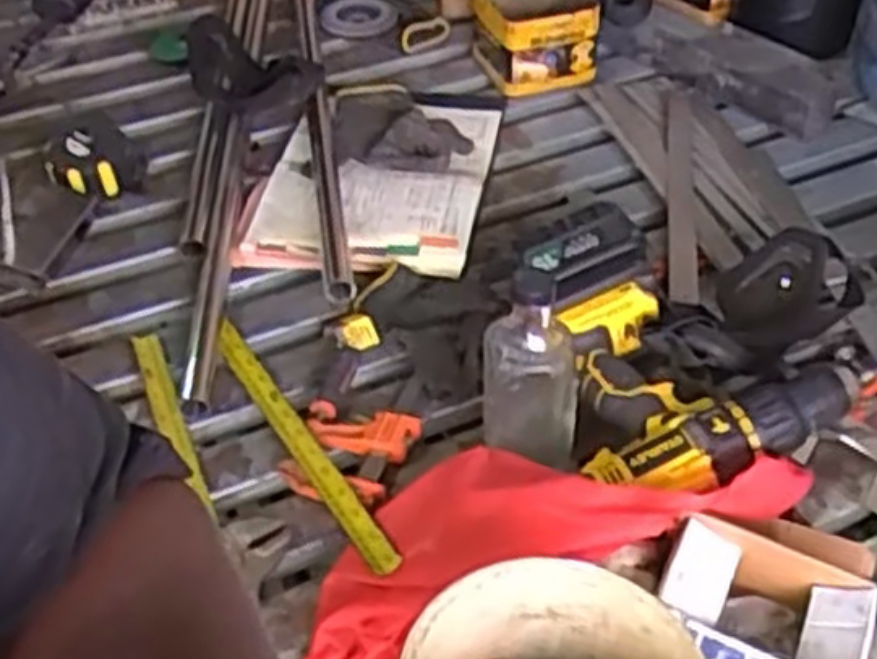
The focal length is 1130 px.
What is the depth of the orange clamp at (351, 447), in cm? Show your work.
Edges: (304, 421), (420, 438)
True size ≈ 8.9 cm
Size in the image = √((420 − 304)² + (438 − 421)²) = 117 px
Distance = focal length × true size ÷ size in the image = 1130 × 8.9 ÷ 117 = 86.0 cm
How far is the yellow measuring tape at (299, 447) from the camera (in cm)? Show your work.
Edges: (218, 334), (394, 571)
True size ≈ 22.4 cm
Size in the image = √((394 − 218)² + (571 − 334)²) = 295 px
Distance = focal length × true size ÷ size in the image = 1130 × 22.4 ÷ 295 = 85.8 cm
